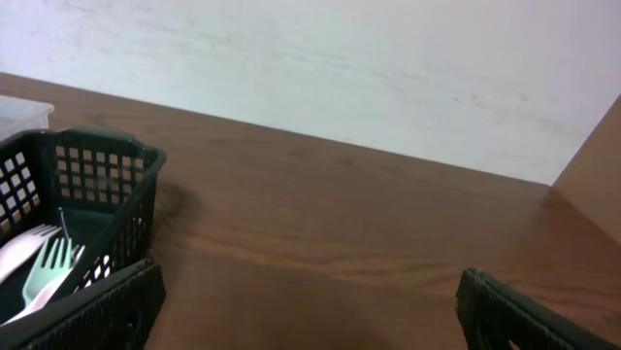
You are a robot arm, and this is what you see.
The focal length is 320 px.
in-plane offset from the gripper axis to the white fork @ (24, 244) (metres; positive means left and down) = 0.244, 0.095
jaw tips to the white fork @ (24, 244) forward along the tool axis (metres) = 0.145
